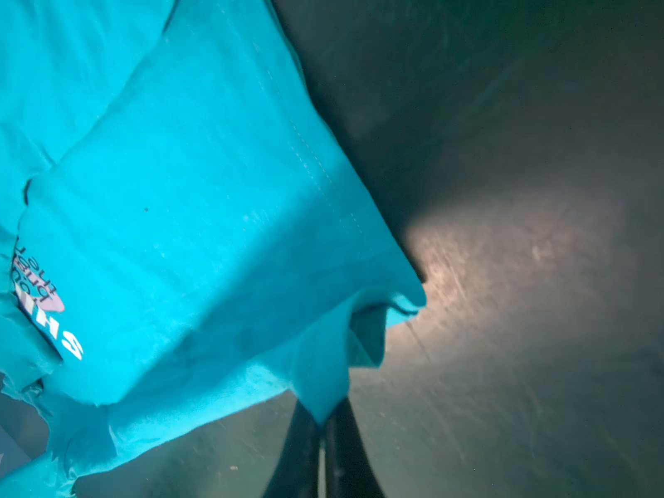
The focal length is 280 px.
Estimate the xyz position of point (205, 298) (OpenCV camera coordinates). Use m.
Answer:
(-0.081, 0.029, 0.174)

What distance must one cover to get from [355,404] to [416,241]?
0.346 feet

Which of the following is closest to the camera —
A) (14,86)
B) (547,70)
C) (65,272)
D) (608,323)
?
(547,70)

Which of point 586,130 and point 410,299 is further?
point 410,299

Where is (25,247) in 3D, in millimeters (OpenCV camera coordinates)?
(-266, -1, 223)

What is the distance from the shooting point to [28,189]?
0.631 ft

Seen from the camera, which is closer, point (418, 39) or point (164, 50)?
point (418, 39)

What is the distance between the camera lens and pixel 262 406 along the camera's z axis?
202 millimetres

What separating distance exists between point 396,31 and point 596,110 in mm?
64

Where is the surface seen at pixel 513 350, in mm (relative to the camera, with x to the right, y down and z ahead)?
(77, 40, 127)

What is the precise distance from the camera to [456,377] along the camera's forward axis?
0.463 feet

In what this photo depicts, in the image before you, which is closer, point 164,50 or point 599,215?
point 599,215

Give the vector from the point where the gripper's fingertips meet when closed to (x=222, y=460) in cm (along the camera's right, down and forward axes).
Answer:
(-9.3, 13.4, 16.0)

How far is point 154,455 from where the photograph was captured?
0.309 m

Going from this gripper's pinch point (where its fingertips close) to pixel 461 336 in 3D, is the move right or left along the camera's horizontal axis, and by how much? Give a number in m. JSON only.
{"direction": "right", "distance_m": 0.065}

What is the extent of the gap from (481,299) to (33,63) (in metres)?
0.261

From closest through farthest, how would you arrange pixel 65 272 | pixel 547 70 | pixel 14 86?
pixel 547 70, pixel 14 86, pixel 65 272

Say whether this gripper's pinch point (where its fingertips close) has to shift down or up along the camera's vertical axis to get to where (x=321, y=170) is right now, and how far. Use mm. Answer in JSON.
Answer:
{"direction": "up", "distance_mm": 77}

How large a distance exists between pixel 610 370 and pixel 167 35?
0.743ft

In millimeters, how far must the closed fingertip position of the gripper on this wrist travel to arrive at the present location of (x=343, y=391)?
18

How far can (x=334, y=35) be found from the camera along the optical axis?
96 mm

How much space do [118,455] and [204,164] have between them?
29.5 cm

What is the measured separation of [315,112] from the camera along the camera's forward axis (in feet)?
0.356

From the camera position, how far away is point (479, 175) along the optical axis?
102mm

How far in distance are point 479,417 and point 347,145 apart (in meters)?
0.139

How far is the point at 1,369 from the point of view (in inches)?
12.67

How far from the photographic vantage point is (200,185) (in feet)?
0.465
